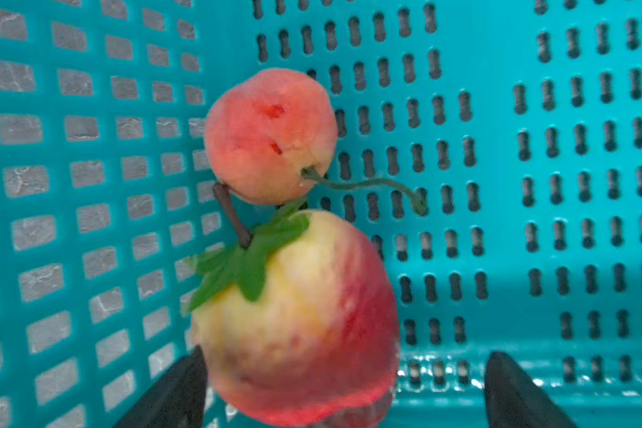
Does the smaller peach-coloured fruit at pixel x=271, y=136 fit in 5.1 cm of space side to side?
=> Yes.
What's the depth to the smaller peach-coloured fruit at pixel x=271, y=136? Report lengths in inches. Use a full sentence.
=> The smaller peach-coloured fruit at pixel x=271, y=136 appears at a camera distance of 4.3 in.
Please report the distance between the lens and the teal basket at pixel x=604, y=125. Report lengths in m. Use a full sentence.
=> The teal basket at pixel x=604, y=125 lies at roughly 0.127 m from the camera.
